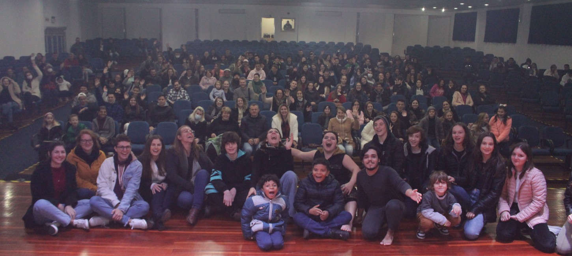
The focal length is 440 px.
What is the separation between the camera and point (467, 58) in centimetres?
1498

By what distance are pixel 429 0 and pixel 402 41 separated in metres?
6.00

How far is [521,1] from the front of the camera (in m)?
14.2

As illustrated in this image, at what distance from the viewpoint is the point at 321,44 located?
19000 mm

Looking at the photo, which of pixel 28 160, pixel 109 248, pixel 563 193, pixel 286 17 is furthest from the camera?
pixel 286 17

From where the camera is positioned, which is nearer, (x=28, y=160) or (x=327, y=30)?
(x=28, y=160)

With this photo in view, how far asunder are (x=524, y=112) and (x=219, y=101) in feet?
25.1

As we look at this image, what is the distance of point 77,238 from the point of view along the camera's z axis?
3.86 metres

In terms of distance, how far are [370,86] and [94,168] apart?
21.1ft

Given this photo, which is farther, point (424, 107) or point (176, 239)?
point (424, 107)

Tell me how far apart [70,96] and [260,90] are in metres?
5.18

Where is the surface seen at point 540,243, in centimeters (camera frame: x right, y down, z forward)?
(218, 99, 380)

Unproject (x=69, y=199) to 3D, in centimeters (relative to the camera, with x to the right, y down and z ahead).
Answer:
(-201, 66, 411)

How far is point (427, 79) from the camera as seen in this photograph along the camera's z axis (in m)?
11.3

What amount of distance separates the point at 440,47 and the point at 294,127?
13562mm

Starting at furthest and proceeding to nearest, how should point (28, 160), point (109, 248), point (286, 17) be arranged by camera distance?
point (286, 17) > point (28, 160) > point (109, 248)

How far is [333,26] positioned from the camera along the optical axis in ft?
67.4

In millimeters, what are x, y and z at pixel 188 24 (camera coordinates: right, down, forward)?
(-4412, -4680, 20078)

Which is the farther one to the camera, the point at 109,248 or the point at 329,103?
the point at 329,103

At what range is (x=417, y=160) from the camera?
4480mm

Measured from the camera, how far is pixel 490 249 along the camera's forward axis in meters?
3.84

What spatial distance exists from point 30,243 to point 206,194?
5.11 ft

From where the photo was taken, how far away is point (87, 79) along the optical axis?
12.4 m
